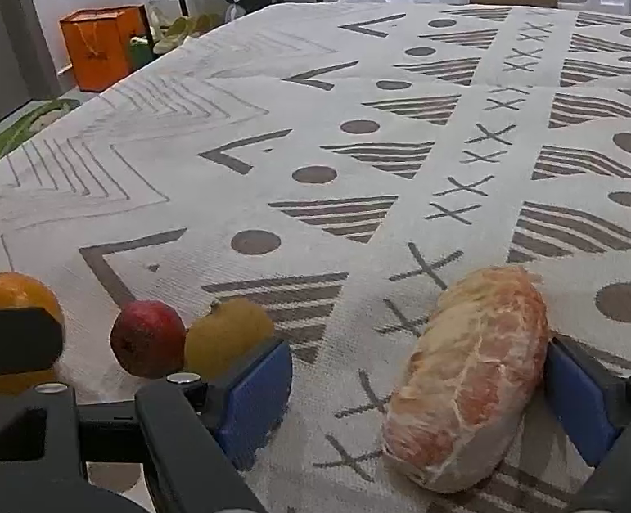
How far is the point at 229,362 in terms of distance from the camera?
16.6 centimetres

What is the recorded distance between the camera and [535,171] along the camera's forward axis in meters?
0.221

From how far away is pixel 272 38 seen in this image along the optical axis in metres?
0.408

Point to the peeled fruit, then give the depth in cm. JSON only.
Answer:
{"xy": [469, 374], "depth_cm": 13.1}

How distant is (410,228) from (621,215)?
0.074 metres

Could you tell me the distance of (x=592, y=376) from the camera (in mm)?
103

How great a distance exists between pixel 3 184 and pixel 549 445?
305 mm

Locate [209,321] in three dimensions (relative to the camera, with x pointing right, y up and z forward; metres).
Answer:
(-0.031, -0.019, 0.174)

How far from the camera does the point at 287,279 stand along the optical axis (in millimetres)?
199

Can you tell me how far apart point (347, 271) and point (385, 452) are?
64 millimetres

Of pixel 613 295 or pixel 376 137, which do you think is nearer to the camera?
pixel 613 295

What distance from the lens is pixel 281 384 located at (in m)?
0.130

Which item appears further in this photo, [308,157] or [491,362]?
[308,157]

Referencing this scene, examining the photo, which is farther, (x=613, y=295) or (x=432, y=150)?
(x=432, y=150)

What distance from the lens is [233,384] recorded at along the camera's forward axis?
0.107 meters

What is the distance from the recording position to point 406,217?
0.213 meters

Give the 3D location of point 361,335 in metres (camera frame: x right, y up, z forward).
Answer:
(0.013, -0.023, 0.179)

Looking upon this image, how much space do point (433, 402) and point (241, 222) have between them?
12.2 centimetres
